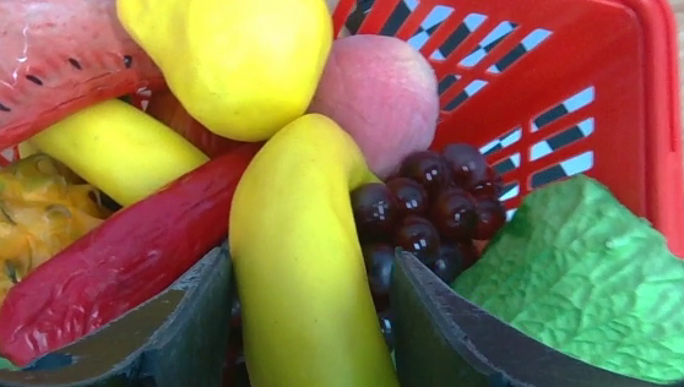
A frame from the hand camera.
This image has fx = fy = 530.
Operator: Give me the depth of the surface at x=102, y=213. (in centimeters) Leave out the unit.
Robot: 20.8
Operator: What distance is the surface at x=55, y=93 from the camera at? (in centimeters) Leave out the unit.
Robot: 18.9
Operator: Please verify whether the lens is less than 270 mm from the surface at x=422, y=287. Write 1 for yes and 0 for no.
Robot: 1
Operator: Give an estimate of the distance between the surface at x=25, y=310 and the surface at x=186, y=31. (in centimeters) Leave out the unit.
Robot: 10.2
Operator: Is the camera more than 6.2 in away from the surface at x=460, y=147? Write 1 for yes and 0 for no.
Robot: 1
